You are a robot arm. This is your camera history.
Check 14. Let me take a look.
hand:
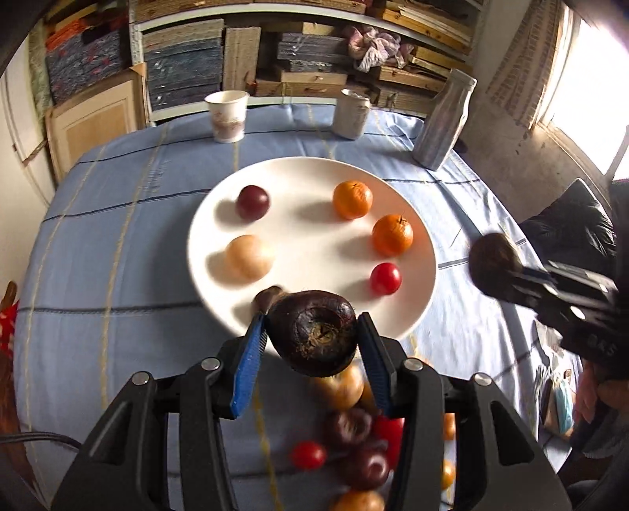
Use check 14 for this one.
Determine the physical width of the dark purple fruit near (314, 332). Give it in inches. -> about 1.6 inches
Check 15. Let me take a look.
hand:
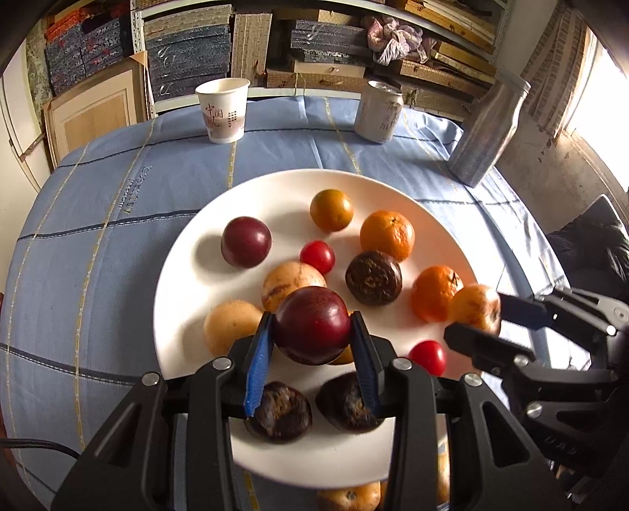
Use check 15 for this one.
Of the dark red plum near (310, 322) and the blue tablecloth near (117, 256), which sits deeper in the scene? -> the blue tablecloth
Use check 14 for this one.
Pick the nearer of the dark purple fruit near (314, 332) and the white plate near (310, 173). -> the dark purple fruit
